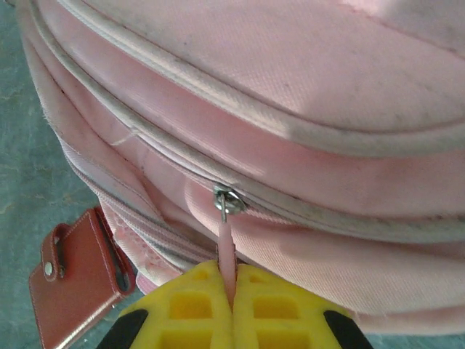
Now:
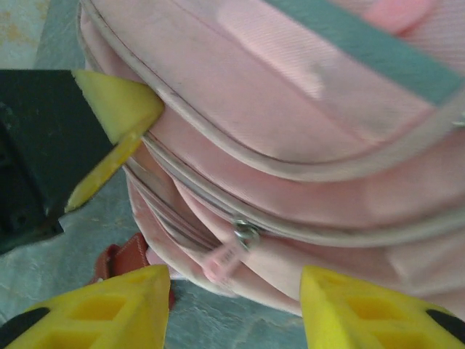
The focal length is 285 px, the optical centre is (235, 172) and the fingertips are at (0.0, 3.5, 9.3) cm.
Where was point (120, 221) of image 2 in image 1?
[68, 196]
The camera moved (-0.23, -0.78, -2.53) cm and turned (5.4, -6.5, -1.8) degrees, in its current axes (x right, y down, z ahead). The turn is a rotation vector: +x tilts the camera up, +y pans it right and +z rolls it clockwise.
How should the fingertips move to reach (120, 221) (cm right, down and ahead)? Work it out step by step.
Same point in image 1: (68, 196)
Lens distortion: small
Corrected for the turn = (68, 196) rotated by (-5.4, 6.5, 1.8) degrees = (106, 217)
Disparity in x = 106 - 120 = -14 px
Pixels from centre = 106 - 235 = -129 px
Depth = (focal length * move right - pixels from centre * move ahead) / disparity = (285 * (-0.23) - (-129) * (-2.53)) / (-14) = (-65.55 - 326.37) / (-14) = -391.92 / (-14) = 28.0 cm
Right of the camera = (x - centre x) * depth / focal length = (120 - 235) * 28.0 / 285 = -11.3 cm
Down from the camera = (y - centre y) * depth / focal length = (221 - 172) * 28.0 / 285 = 4.8 cm
From the fingertips = (right, down, depth) - fingertips = (-11.3, 4.8, 28.0) - (0.0, 3.5, 9.3) = (-11.3, 1.3, 18.7) cm
If I closed now, would that point be between the fingertips? no
